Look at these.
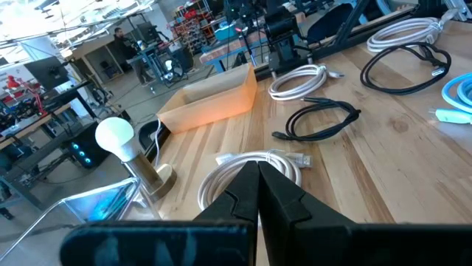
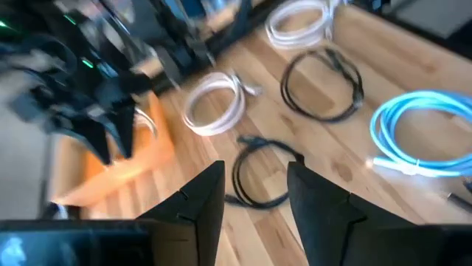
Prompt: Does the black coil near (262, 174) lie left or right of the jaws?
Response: Right

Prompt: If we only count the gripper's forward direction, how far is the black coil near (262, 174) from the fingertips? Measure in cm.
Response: 25.0 centimeters

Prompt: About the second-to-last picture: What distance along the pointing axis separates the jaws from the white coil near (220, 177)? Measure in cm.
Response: 23.4 centimeters

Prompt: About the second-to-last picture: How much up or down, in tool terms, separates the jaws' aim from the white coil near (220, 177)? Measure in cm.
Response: Down: 13.6 centimeters

